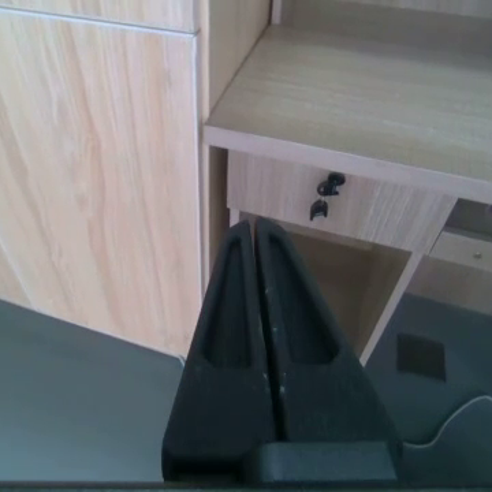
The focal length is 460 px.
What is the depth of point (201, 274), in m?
0.707
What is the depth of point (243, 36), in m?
0.573
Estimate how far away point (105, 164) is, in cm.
60.4
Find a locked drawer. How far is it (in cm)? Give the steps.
Position in the image: (388, 213)
Endpoints: (228, 179), (442, 226)
Span in the image = √((442 − 228)² + (226 − 179)²) = 219 px
Actual span ≈ 25.5 cm
Depth = focal length × actual span ÷ span in the image = 460 × 25.5 ÷ 219 = 53.6 cm
